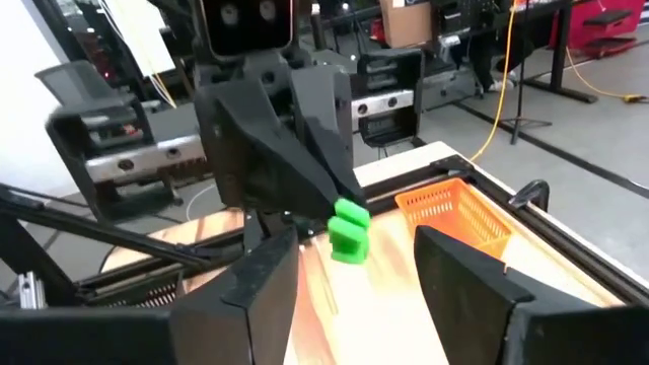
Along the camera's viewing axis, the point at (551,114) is 2.50m out.
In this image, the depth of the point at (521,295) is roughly 0.06m.
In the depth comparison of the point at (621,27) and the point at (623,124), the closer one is the point at (623,124).
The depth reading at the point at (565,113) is 2.47m.
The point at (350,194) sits 0.11m from the camera.
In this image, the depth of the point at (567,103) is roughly 2.59m.
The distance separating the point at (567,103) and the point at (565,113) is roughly 0.18m.
